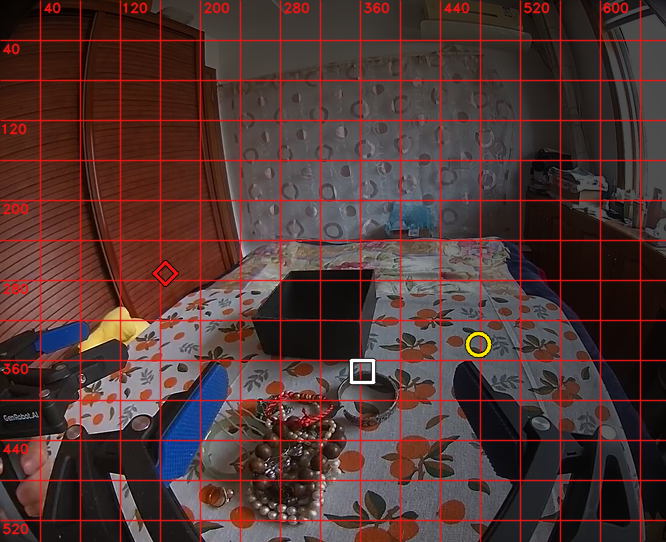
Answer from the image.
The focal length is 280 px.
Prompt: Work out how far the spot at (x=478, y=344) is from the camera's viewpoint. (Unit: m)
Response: Approximately 0.29 meters.

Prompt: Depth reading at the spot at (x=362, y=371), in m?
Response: Approximately 0.27 meters.

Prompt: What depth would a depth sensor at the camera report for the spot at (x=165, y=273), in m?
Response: Approximately 1.03 meters.

